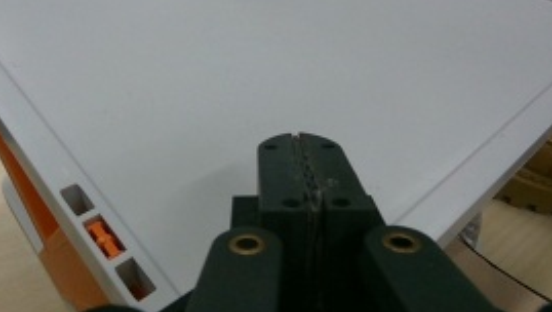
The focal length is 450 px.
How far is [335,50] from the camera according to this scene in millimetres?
165

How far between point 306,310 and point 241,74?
0.090 metres

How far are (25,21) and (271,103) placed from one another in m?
0.101

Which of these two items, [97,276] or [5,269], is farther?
[5,269]

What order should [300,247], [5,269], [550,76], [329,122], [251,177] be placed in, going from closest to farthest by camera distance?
[300,247] → [251,177] → [329,122] → [550,76] → [5,269]

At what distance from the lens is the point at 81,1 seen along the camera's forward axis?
17.4 centimetres

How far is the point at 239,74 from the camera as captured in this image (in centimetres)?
14.9

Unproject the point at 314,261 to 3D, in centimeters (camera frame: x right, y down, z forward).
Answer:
(0.7, 1.9, 7.9)

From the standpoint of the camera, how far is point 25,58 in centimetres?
14.1

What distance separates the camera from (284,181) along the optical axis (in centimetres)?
8.4

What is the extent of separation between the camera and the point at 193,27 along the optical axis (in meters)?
0.168

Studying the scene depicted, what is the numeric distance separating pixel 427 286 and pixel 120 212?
0.071 metres

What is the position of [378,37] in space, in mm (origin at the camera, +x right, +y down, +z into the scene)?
(40, -46, 174)

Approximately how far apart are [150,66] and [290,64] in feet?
0.157

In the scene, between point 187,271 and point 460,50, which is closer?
point 187,271

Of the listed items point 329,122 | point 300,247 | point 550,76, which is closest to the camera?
point 300,247

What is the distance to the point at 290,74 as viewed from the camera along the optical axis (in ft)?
0.497

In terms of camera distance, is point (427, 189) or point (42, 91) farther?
point (42, 91)

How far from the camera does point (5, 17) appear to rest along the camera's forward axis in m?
0.160

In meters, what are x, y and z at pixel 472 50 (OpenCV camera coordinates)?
(0.076, -0.041, 0.173)

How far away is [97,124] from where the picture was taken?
0.124m

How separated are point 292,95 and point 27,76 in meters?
0.083

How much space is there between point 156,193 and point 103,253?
0.99 inches
